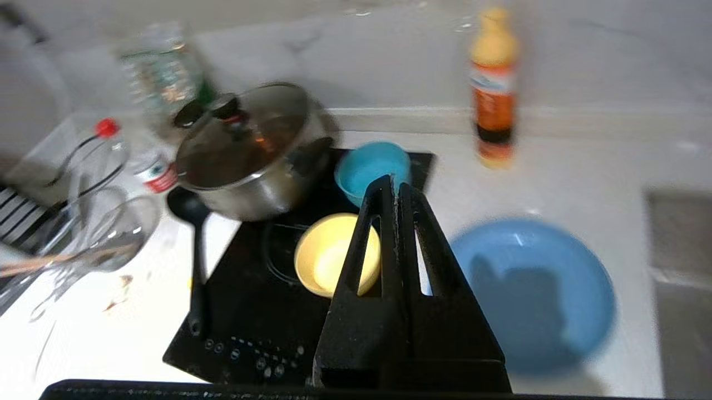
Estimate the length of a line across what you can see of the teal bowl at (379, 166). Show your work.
Real size ≈ 12.2 cm
Endpoints: (338, 185), (409, 154)
Apparent size = sqrt((409 - 338)^2 + (185 - 154)^2) = 77 px
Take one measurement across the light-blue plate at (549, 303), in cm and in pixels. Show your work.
Real size ≈ 18.2 cm
Endpoints: (509, 218), (578, 363)
Apparent size = sqrt((578 - 509)^2 + (363 - 218)^2) = 161 px
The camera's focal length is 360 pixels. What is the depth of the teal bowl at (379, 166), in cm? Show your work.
Depth = focal length * real size / apparent size = 360 * 12.2 / 77 = 57.0 cm
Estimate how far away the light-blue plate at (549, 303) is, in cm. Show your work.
Depth = focal length * real size / apparent size = 360 * 18.2 / 161 = 40.7 cm
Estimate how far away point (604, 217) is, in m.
0.447
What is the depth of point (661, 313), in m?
0.372
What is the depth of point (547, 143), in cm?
53.6
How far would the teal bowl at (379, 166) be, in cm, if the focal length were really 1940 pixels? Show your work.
Depth = focal length * real size / apparent size = 1940 * 12.2 / 77 = 307.4 cm
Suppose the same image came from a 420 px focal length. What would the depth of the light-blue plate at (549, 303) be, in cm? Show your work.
Depth = focal length * real size / apparent size = 420 * 18.2 / 161 = 47.5 cm
